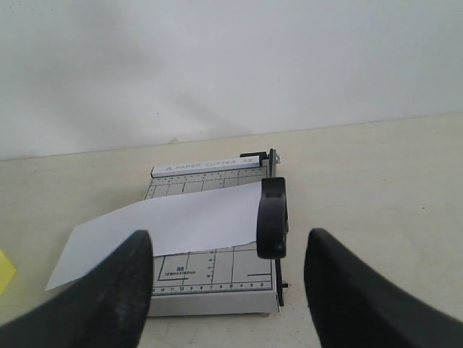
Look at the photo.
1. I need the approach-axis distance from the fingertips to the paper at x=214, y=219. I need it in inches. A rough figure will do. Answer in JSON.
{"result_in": 11}
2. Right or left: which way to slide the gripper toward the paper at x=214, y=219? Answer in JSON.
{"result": "left"}
